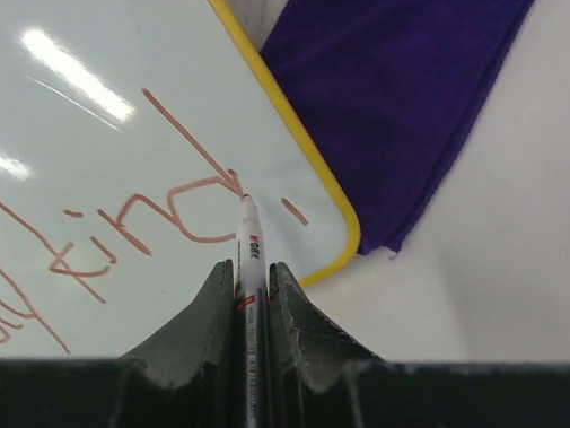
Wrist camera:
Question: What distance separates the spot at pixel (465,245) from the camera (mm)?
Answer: 241 mm

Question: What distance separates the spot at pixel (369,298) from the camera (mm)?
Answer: 253 mm

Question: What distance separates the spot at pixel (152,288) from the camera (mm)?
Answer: 250 mm

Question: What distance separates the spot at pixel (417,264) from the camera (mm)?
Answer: 248 mm

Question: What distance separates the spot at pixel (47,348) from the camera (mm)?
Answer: 278 mm

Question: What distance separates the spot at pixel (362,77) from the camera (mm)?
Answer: 289 mm

